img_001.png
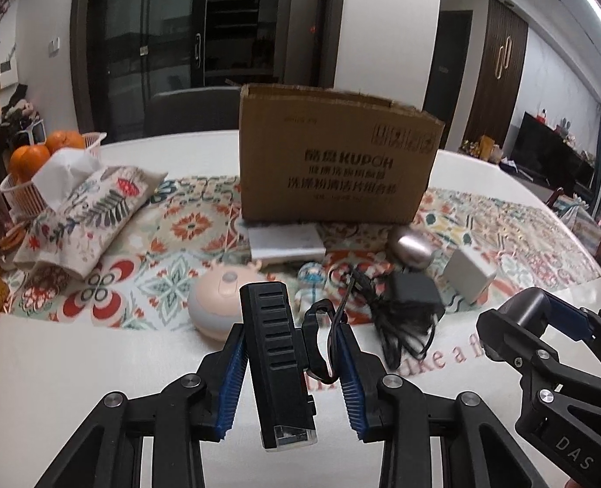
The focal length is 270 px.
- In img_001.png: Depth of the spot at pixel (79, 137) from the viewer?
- 328 mm
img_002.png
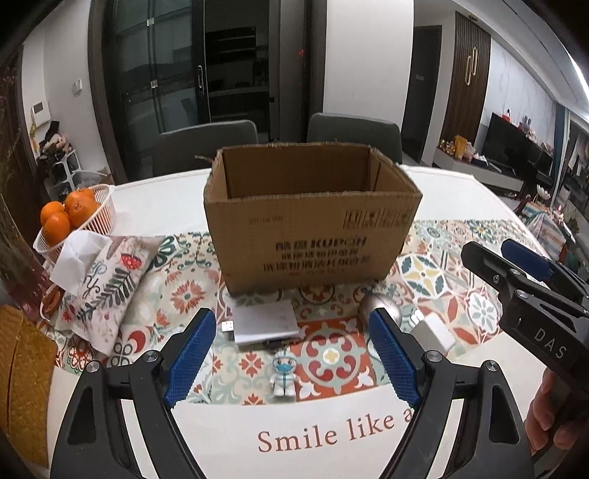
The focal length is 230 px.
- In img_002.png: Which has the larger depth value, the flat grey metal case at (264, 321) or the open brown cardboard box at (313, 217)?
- the flat grey metal case
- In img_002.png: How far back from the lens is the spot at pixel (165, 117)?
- 1161 mm
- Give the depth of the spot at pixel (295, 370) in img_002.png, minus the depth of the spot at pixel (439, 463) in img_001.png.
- 102 mm
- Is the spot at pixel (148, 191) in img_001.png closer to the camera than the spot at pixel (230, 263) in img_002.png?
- no
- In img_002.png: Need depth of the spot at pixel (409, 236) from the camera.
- 391 mm
